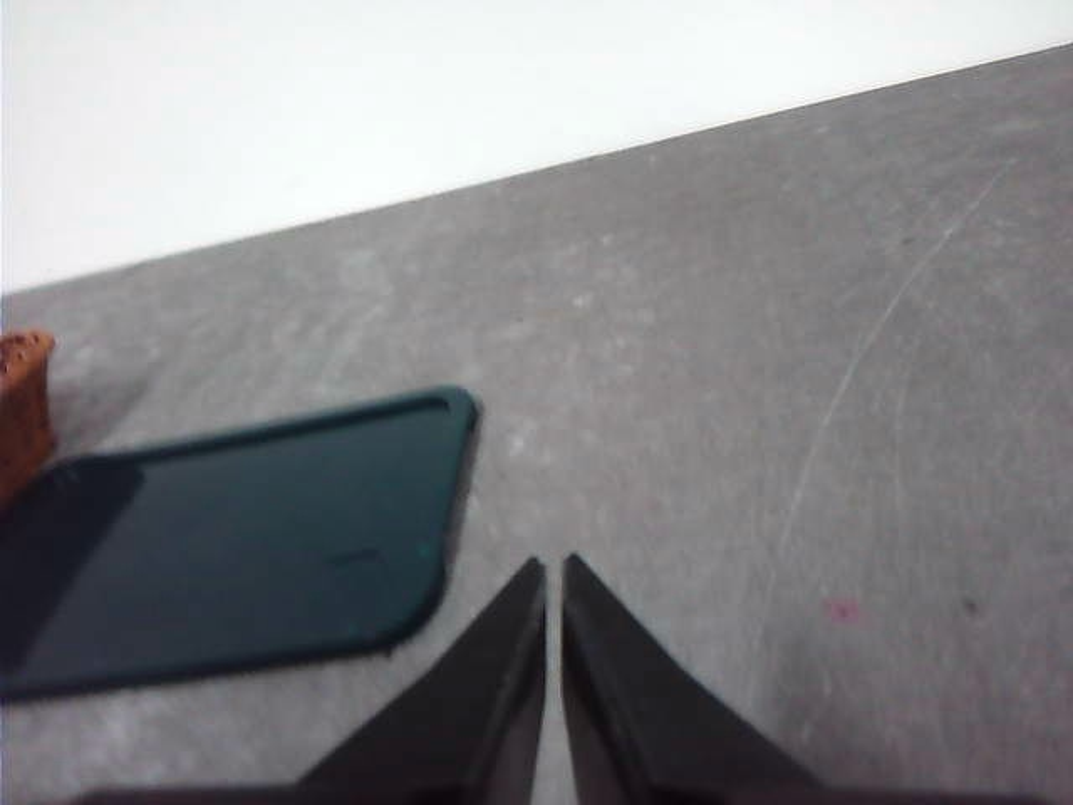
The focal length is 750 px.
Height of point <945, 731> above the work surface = 0 mm
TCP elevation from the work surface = 118 mm
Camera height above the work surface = 209 mm
